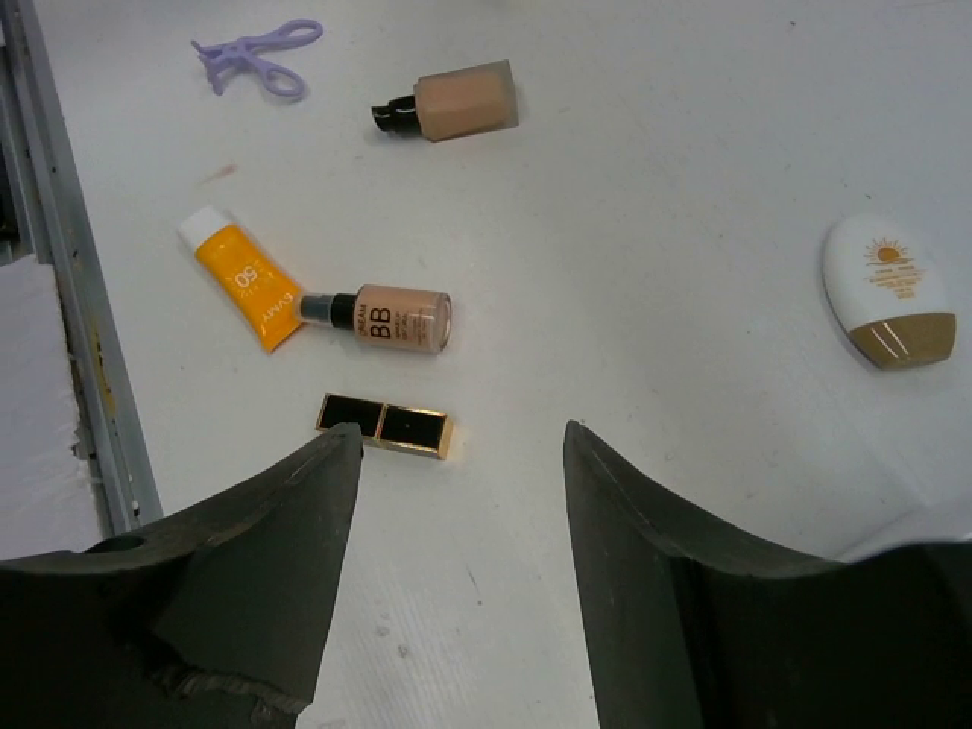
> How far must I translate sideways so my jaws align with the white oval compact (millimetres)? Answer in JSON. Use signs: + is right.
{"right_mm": 229}
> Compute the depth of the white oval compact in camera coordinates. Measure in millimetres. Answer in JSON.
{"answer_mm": 330}
